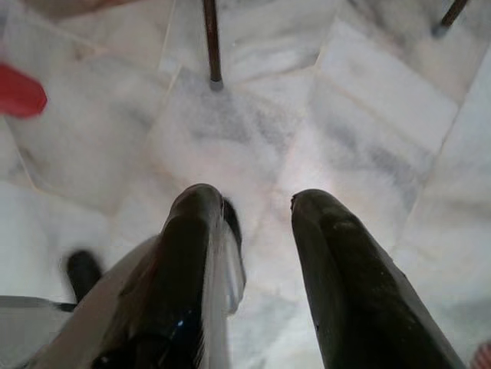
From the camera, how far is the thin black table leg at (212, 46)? 19.7 in.
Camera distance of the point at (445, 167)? 24.5 in.
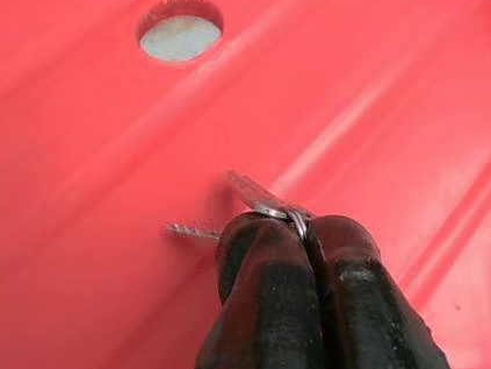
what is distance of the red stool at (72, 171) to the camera 5.4 in.
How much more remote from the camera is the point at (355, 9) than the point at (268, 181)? 1.4 in.
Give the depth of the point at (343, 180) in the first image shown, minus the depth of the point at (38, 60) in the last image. 18.4 in.
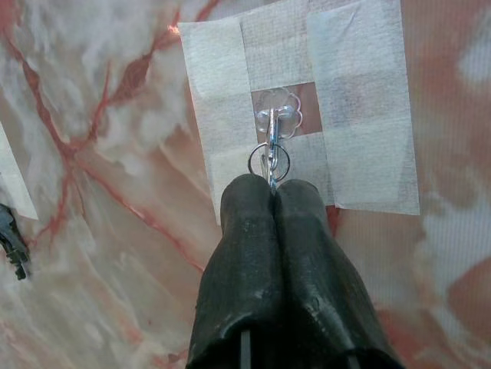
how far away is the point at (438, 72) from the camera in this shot 4.2 in.
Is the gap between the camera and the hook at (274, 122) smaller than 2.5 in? No.
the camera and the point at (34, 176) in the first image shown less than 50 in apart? Yes.
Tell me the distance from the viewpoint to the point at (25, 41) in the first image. 24.0 in.
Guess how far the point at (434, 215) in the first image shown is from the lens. 24.7 in.
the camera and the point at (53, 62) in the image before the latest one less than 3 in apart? No.
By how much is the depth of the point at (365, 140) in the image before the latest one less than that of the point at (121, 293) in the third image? 3.8 in.
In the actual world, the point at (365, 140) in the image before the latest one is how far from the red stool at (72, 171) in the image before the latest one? 3.5 in.
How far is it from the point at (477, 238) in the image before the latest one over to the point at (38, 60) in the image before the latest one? 5.8 in.
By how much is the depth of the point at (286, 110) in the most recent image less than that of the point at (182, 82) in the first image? 18.7 in.
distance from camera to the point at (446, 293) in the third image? 5.0 in.
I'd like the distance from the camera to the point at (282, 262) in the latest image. 2.6 in.
